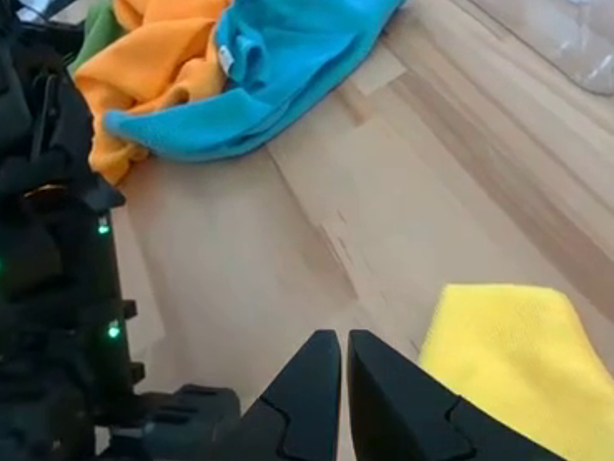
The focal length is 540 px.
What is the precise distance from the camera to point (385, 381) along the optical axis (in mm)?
79

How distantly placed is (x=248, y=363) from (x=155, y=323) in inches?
3.65

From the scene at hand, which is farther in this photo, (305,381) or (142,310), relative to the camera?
(142,310)

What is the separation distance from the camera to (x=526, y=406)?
0.943 feet

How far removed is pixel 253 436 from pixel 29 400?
219 millimetres

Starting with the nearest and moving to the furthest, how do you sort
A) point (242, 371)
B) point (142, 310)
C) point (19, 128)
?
point (19, 128), point (242, 371), point (142, 310)

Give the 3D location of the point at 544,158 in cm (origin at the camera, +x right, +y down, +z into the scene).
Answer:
(16.2, -4.8, 37.1)

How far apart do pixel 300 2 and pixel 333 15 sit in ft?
0.110

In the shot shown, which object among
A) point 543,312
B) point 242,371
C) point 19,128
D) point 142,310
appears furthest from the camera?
point 142,310

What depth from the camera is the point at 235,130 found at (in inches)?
18.03

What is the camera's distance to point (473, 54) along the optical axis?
45.1 cm

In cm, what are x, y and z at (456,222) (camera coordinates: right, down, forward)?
(10.2, -0.5, 36.8)

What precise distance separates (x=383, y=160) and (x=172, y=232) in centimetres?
18.7

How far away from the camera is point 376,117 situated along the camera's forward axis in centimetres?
44.9

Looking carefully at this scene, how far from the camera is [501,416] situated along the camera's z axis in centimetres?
28.7

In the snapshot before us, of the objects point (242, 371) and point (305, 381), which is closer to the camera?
point (305, 381)

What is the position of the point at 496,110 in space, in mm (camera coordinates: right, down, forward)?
(142, -89, 409)

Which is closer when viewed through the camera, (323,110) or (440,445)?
(440,445)

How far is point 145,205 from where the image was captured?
49.1cm

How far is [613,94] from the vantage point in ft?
1.250

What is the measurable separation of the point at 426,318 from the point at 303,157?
7.17 inches

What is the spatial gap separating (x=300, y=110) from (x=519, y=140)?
0.186 m

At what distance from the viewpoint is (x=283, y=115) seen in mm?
473
